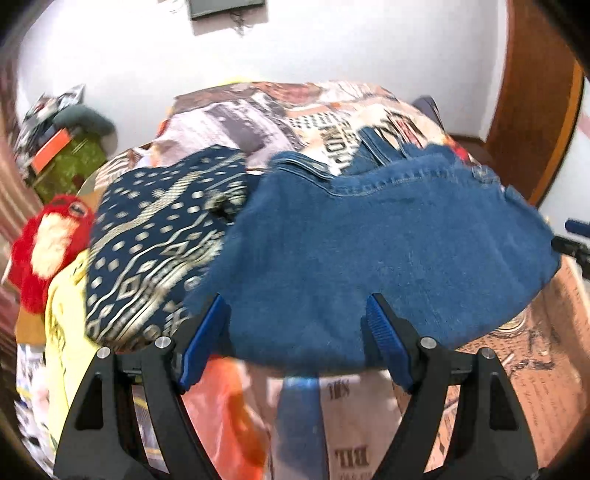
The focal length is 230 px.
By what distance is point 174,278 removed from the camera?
14.9cm

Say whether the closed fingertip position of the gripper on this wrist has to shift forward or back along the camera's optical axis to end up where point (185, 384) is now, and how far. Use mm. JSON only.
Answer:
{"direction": "back", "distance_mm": 74}

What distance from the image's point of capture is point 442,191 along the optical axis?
22.1cm

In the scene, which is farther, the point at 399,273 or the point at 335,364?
the point at 399,273

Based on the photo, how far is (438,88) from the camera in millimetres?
1085

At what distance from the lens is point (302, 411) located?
14.4 centimetres

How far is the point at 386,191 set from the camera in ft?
0.758

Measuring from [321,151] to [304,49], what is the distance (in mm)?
991

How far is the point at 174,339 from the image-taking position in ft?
0.230

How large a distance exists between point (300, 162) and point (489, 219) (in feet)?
0.906

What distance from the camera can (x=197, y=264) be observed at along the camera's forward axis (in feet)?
0.532

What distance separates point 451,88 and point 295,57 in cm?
114.3

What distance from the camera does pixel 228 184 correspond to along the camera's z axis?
0.215 m

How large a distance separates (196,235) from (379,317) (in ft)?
0.539

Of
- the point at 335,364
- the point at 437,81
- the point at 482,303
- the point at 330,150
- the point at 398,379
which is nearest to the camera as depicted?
the point at 398,379

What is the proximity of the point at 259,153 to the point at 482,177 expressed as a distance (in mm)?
404

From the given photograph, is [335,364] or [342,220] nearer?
[335,364]

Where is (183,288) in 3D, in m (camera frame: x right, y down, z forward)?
(-0.082, 0.036, 0.149)

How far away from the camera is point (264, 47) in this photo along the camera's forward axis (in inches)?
34.16

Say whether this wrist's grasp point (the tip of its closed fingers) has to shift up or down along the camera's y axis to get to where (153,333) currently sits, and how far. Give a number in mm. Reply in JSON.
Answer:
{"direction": "down", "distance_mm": 37}

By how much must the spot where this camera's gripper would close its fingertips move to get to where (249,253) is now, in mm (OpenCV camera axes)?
(-29, -25, 12)

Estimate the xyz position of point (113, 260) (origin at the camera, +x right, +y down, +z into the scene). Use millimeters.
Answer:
(-153, 18, 143)

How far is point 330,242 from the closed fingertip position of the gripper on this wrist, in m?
0.071

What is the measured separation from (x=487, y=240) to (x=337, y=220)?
0.201 m

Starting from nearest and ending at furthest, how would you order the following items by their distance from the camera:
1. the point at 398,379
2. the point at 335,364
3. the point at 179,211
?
the point at 398,379
the point at 335,364
the point at 179,211

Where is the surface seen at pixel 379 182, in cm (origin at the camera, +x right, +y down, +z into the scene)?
(9.7, -6.5, 24.2)

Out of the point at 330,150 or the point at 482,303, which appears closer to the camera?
the point at 482,303
